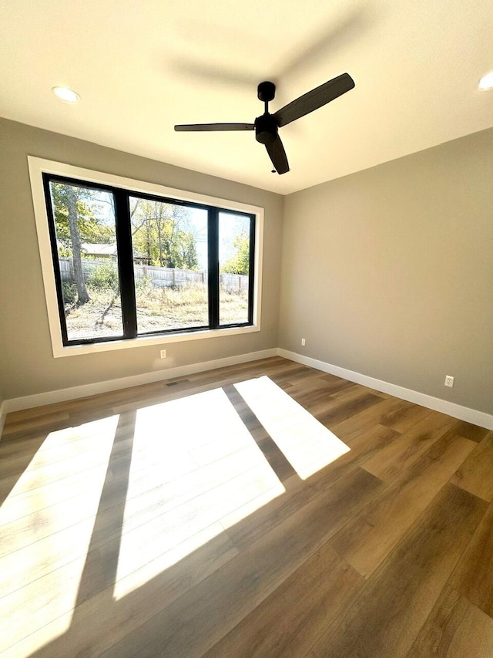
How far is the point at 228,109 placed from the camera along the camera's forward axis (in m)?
2.00

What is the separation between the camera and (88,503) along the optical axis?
150 centimetres

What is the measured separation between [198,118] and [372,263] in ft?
7.60

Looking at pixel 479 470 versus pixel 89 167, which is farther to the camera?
pixel 89 167

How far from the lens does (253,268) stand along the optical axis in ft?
13.2

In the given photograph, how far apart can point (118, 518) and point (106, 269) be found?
238 cm

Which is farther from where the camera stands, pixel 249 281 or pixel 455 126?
pixel 249 281

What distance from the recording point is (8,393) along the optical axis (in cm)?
245

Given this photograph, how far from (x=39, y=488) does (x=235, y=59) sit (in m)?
2.91

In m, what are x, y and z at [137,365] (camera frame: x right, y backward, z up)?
(-1.34, -3.12, -0.44)

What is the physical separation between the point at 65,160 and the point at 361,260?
3.31m

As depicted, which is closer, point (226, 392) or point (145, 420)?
point (145, 420)

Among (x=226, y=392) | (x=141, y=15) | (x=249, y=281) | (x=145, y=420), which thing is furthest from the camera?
(x=249, y=281)

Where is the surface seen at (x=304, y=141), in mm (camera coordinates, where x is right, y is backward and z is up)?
(545, -2387, 1755)

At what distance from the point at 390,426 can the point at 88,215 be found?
3674 mm

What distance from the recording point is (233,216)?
12.1ft

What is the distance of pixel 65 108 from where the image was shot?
200cm

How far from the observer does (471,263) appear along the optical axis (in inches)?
90.7

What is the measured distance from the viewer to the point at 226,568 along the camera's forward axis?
3.84 ft

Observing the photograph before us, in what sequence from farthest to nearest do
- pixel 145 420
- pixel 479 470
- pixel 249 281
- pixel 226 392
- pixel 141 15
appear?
pixel 249 281, pixel 226 392, pixel 145 420, pixel 479 470, pixel 141 15

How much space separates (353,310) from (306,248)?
3.90 feet

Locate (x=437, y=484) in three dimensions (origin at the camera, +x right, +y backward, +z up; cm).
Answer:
(127, -168, -103)

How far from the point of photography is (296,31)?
4.48 feet
